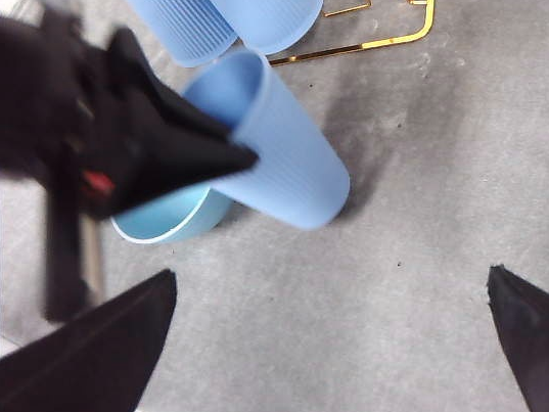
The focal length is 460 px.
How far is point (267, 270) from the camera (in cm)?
35.3
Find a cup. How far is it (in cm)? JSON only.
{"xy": [298, 181], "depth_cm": 27.4}
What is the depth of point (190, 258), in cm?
39.5
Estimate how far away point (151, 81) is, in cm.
21.4
